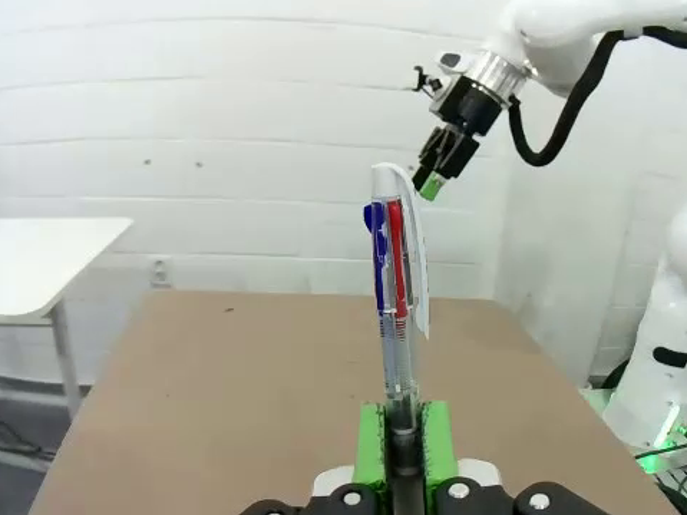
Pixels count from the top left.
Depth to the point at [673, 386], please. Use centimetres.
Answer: 64.1 centimetres
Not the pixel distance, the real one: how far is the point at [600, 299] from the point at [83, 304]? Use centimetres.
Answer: 196.3 centimetres
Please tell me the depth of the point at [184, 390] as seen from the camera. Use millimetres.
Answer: 541 millimetres
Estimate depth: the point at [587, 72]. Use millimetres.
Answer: 548 millimetres
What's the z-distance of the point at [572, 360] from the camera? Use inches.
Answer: 76.8 inches
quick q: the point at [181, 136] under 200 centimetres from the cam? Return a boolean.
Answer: True
